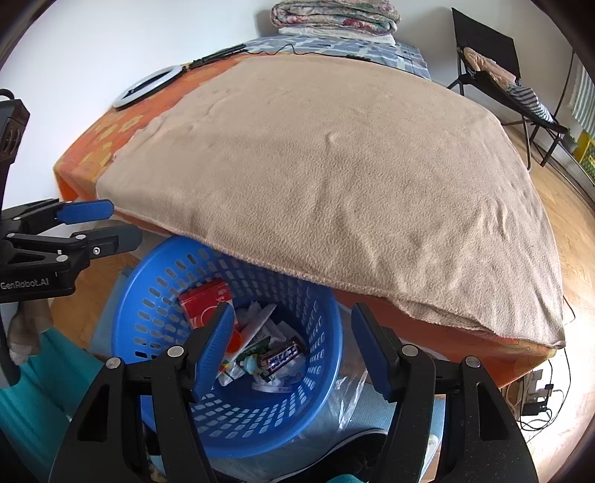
nearer to lens (the spot at pixel 148,216 / the spot at pixel 288,265)	the spot at pixel 288,265
camera depth of the spot at pixel 168,188	21 centimeters
true distance the spot at pixel 238,230 to the spot at pixel 435,157	23 centimeters
estimated 3D distance, the spot at pixel 148,216 to the spot at pixel 321,236	17 centimeters
measured depth of the spot at pixel 238,230	18 centimeters
more distant: the spot at pixel 435,157 or the spot at pixel 388,307	the spot at pixel 435,157
depth to the spot at pixel 321,236	17 centimeters
